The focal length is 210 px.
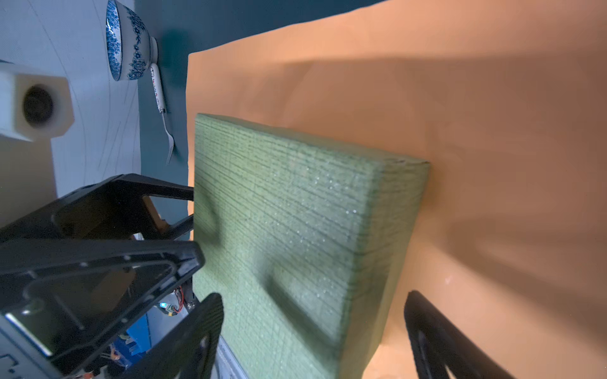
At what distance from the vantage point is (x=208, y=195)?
5.88 inches

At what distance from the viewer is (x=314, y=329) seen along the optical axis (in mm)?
95

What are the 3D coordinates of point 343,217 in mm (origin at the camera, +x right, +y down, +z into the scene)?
(12, 12, 79)

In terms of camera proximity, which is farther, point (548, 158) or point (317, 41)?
point (317, 41)

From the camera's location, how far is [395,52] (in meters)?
0.12

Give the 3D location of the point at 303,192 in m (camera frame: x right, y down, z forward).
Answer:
(-0.004, 0.004, 0.091)

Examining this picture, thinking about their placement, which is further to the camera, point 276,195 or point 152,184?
point 152,184

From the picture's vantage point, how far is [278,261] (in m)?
0.11

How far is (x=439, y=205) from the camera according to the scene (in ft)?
0.38

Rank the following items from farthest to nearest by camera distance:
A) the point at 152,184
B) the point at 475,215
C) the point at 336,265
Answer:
1. the point at 152,184
2. the point at 475,215
3. the point at 336,265

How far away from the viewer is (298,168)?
9.2 centimetres

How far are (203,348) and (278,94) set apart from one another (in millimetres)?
166

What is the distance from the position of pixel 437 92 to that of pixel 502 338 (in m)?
0.12

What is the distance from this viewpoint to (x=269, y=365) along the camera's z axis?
117mm

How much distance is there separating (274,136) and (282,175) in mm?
18

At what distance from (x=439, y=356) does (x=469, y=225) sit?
0.06m

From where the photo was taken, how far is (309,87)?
16.0 cm

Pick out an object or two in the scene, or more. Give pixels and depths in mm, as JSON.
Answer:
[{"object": "box", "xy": [288, 203], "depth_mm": 98}]
